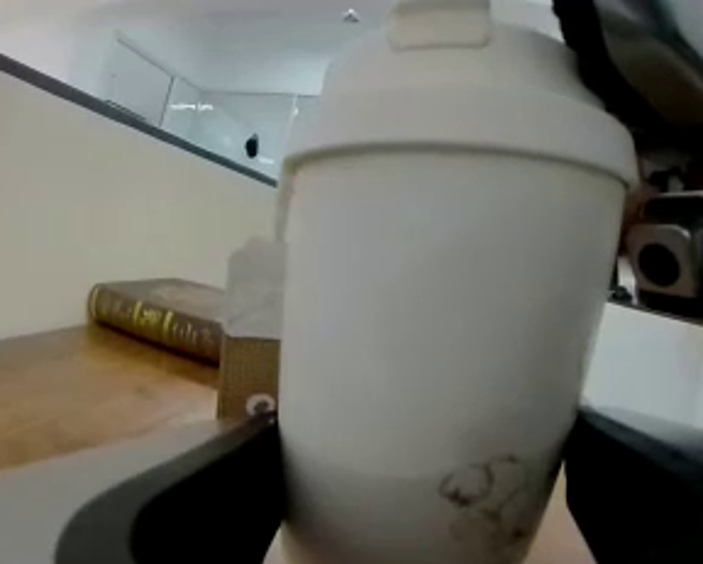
> Of the spot at [169, 164] and the spot at [501, 13], which sits deeper in the scene?
Of the spot at [169, 164] and the spot at [501, 13], the one sitting further away is the spot at [501, 13].
> What's the camera's distance to the spot at [611, 316]? (Unit: mm)
The range from the camera to the spot at [611, 316] is 1403 millimetres.
> Estimate depth: the spot at [150, 225]. (Unit: mm)
The spot at [150, 225] sits 534 millimetres from the camera.
> Judge whether the spot at [133, 308] lies more than 850 millimetres away from the camera.
no
